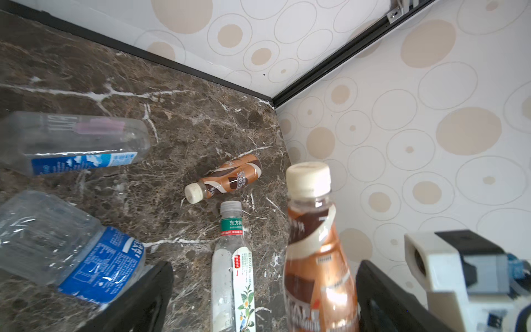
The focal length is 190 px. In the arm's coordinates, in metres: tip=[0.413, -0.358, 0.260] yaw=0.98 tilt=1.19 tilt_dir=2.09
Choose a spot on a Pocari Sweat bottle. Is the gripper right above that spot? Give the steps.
Pocari Sweat bottle: at (59, 249)
Spot straight below the gripper: (118, 277)
Error right in the picture ≈ -0.067 m
Error up in the picture ≈ 0.020 m
Picture right, in the arm's axes = (cos(yaw), sin(yaw)) = (cos(0.98), sin(0.98)) = (0.557, 0.830)
Picture up, in the arm's axes = (-sin(yaw), cos(yaw)) = (-0.830, 0.557)
Move = error right × picture right + error up × picture up = -0.067 × (0.557, 0.830) + 0.020 × (-0.830, 0.557) = (-0.054, -0.044) m
Target = tip + move = (0.413, -0.358) + (-0.054, -0.044) = (0.359, -0.402) m
Length of the move = √((-0.054)² + (-0.044)²) = 0.070 m
Lined up (within 0.02 m)? 0.070 ≥ 0.02, so no
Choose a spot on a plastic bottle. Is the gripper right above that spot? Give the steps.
Plastic bottle: at (47, 143)
Spot straight below the gripper: (118, 277)
Error right in the picture ≈ -0.111 m
Error up in the picture ≈ 0.111 m
Picture right, in the arm's axes = (cos(yaw), sin(yaw)) = (cos(0.98), sin(0.98)) = (0.557, 0.830)
Picture up, in the arm's axes = (-sin(yaw), cos(yaw)) = (-0.830, 0.557)
Move = error right × picture right + error up × picture up = -0.111 × (0.557, 0.830) + 0.111 × (-0.830, 0.557) = (-0.154, -0.030) m
Target = tip + move = (0.413, -0.358) + (-0.154, -0.030) = (0.259, -0.388) m
Length of the move = √((-0.154)² + (-0.030)²) = 0.157 m
Lined up (within 0.02 m)? 0.157 ≥ 0.02, so no
